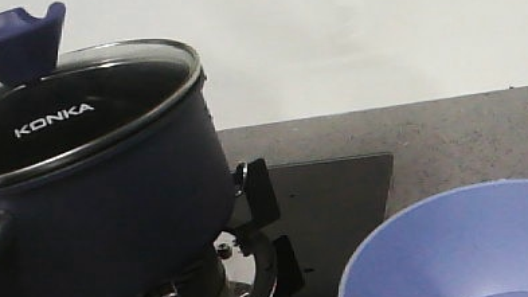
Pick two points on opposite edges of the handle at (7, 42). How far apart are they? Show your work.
Actual span ≈ 4.0 cm
Edges: (0, 12), (18, 83)
Apparent span = √((18 − 0)² + (83 − 12)²) = 73 px
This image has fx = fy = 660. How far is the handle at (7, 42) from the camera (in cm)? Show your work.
Depth = focal length × actual span / apparent span = 660 × 4.0 / 73 = 36.2 cm
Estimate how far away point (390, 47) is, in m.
0.609
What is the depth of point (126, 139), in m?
0.307
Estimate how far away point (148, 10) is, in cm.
60.3
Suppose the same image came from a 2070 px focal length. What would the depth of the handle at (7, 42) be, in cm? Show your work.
Depth = focal length × actual span / apparent span = 2070 × 4.0 / 73 = 113.4 cm
